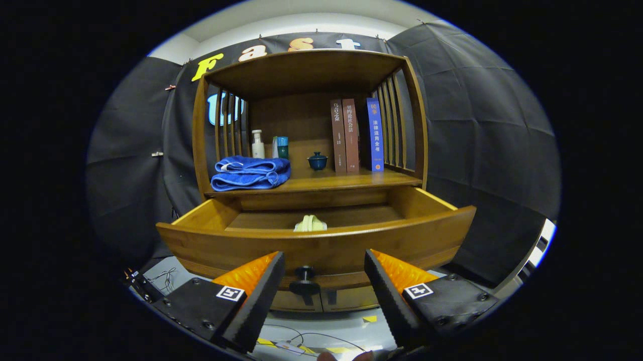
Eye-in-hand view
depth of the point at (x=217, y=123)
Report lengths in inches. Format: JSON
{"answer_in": 14.6}
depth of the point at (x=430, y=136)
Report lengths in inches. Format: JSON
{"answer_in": 30.9}
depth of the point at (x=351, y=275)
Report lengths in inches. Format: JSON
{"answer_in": 7.3}
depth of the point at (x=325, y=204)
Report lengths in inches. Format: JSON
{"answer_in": 19.3}
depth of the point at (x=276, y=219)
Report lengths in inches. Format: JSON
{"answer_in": 16.6}
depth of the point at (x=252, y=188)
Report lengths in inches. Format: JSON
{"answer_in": 13.4}
